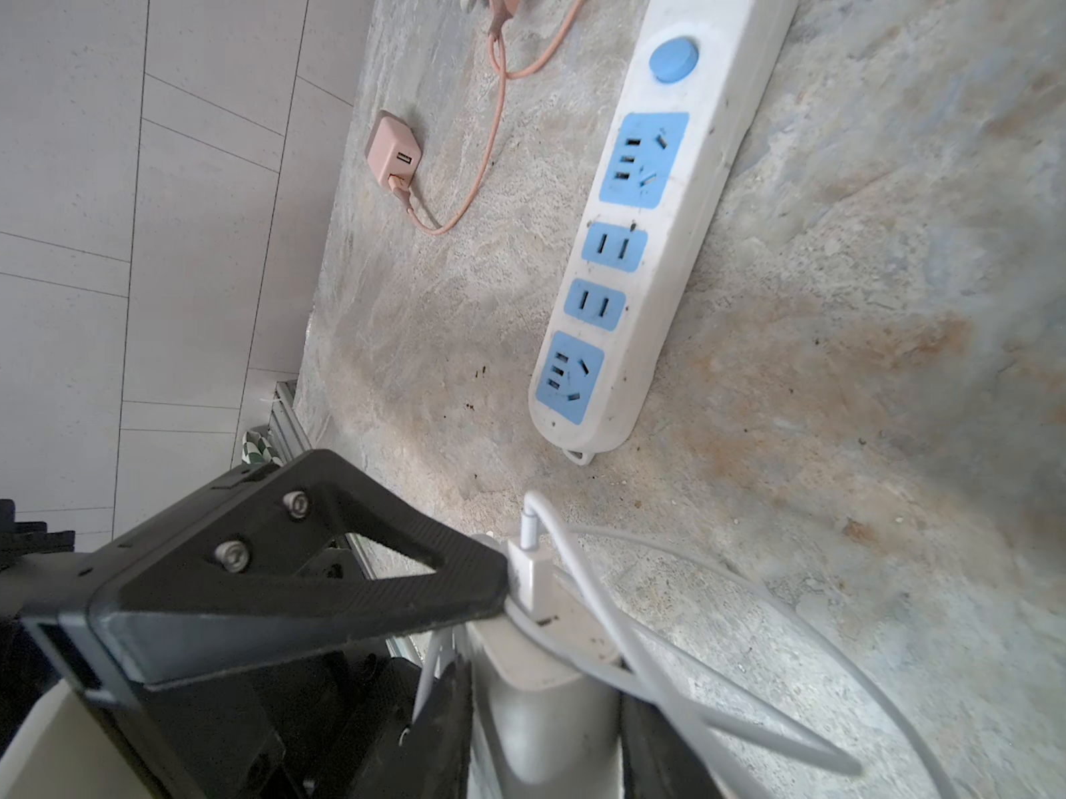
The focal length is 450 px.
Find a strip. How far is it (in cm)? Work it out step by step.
Position in the image: (626, 276)
Opposite edges: (590, 194), (704, 238)
Size in the image = sqrt((704 - 590)^2 + (238 - 194)^2) = 122 px
Real size ≈ 5.5 cm
Depth = focal length * real size / size in the image = 450 * 5.5 / 122 = 20.3 cm
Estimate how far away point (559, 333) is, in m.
0.217
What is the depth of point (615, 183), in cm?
19.7
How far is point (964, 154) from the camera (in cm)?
13.8
